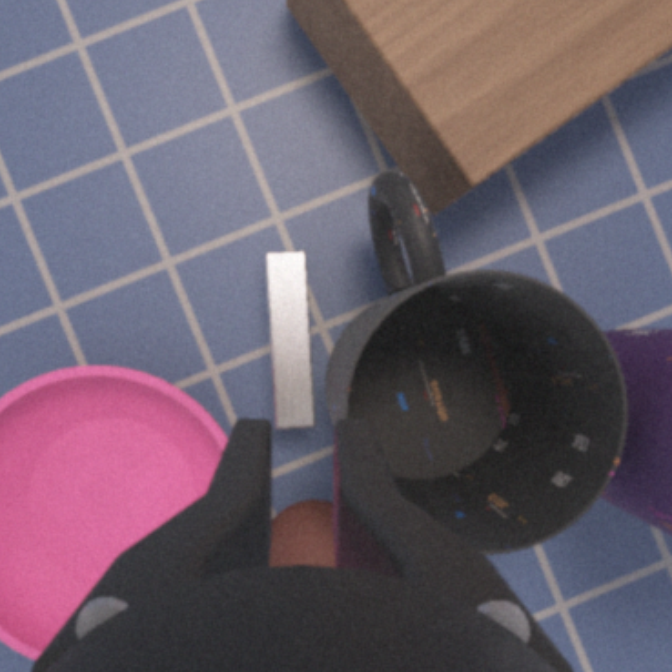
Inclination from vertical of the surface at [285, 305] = 90°
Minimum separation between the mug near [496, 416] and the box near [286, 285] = 0.005 m
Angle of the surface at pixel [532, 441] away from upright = 1°
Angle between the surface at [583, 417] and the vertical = 0°
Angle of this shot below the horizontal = 86°
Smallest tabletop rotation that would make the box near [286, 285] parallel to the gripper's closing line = 86°
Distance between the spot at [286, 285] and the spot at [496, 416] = 0.098 m
